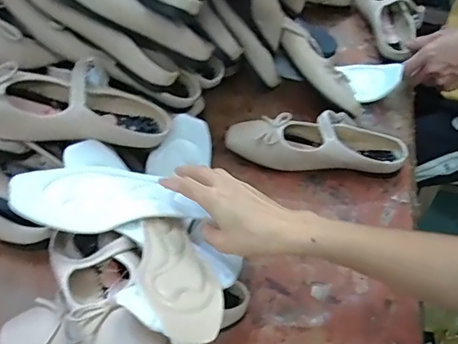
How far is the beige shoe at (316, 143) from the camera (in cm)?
61.8
